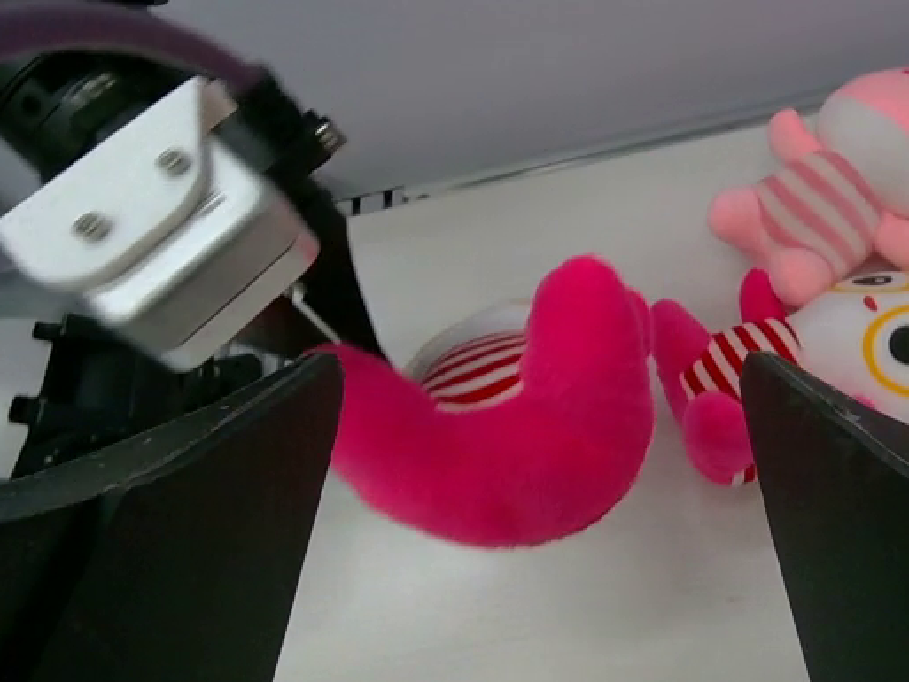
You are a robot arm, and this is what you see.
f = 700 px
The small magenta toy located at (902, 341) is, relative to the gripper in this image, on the right.
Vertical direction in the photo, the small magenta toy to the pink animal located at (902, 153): up.
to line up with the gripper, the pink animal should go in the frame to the left.
